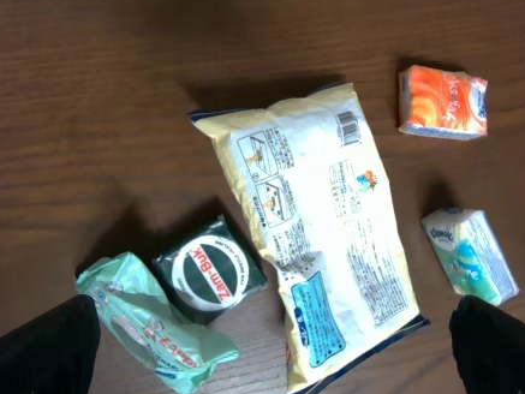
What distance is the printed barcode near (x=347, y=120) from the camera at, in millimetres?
283 mm, roughly.
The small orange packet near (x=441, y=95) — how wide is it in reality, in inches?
2.7 in
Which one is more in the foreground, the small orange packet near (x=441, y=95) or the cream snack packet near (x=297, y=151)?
The cream snack packet is nearer the lens.
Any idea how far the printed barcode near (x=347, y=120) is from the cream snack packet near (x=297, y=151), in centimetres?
approx 4.8 cm
